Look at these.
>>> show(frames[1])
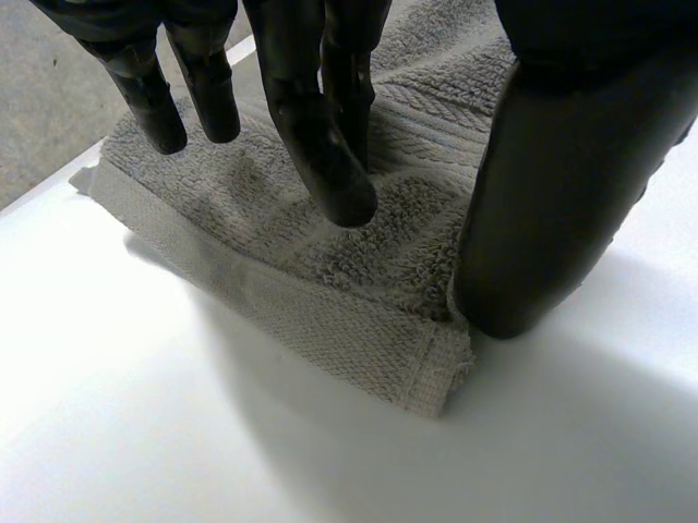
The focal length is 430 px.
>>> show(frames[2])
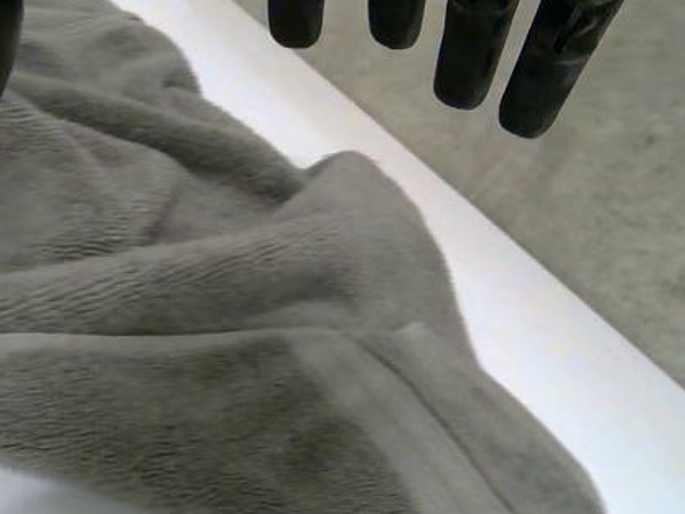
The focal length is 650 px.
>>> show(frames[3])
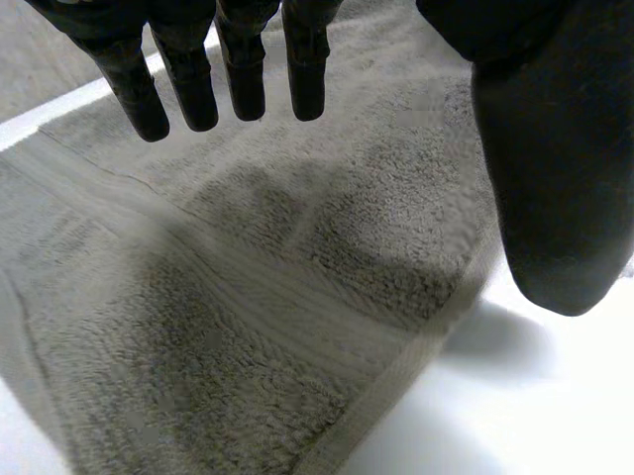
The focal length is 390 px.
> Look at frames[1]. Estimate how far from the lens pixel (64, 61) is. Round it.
The estimated depth of pixel (64, 61) from the camera is 21 inches.
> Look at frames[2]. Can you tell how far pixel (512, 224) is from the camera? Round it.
In camera coordinates, pixel (512, 224) has a depth of 28 inches.
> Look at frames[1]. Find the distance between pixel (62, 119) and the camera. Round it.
The camera depth at pixel (62, 119) is 22 inches.
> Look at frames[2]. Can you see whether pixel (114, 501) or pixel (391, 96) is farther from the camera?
Of pixel (114, 501) and pixel (391, 96), the camera is farther from pixel (391, 96).
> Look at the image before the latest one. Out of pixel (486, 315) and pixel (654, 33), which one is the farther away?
Of the two, pixel (486, 315) and pixel (654, 33), the farther is pixel (654, 33).
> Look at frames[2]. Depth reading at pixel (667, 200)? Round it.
Looking through the camera, pixel (667, 200) is about 25 inches away.
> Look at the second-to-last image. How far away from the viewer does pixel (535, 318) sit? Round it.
Looking through the camera, pixel (535, 318) is about 22 inches away.
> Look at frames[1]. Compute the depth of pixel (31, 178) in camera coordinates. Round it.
The camera sees pixel (31, 178) at a depth of 22 inches.
